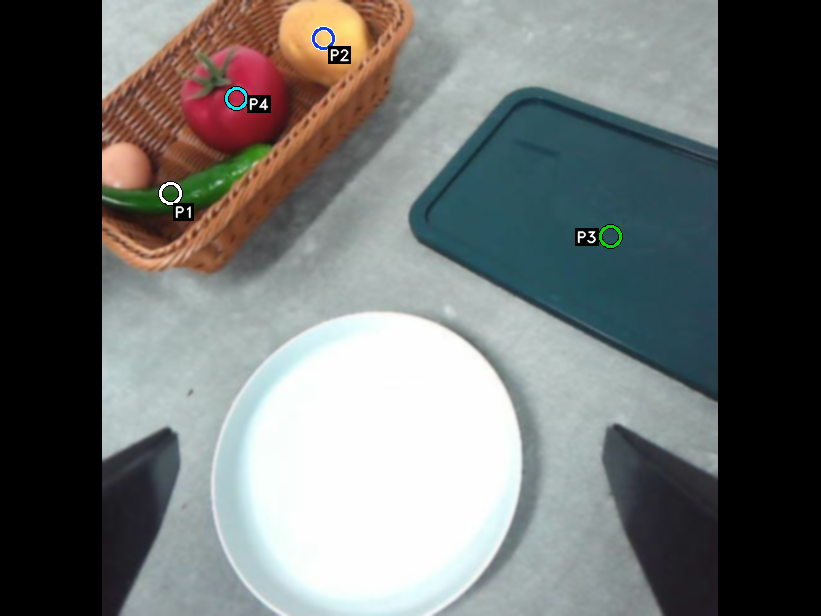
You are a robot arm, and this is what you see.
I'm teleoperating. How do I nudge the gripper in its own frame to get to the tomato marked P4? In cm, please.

Left: 11.6 cm, up: 6.0 cm and forward: 35.9 cm

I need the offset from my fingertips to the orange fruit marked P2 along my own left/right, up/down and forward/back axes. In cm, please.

Left: 5.2 cm, up: 10.3 cm and forward: 39.4 cm

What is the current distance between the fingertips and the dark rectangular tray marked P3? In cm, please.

30.9 cm

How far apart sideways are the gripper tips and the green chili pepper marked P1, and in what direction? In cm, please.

Left: 17.1 cm

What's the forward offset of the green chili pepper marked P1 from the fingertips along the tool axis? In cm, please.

34.9 cm

